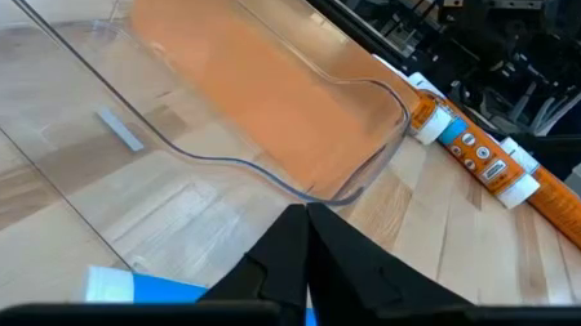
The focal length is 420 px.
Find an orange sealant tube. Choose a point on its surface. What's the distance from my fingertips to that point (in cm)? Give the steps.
Where the fingertips would meet: at (309, 224), depth ≈ 11.0 cm
Orange sealant tube: at (572, 217), depth ≈ 59.9 cm
Forward = object depth - fingertip depth = 59.9 - 11.0 = 48.9 cm
Right of the fingertips ≈ 42.7 cm
Down from the fingertips ≈ 7.6 cm
Total distance = √(forward² + right² + down²) = √(48.9² + 42.7² + 7.6²) = 65.4 cm
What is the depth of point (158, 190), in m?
0.257
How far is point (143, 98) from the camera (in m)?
0.310
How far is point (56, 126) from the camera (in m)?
0.247
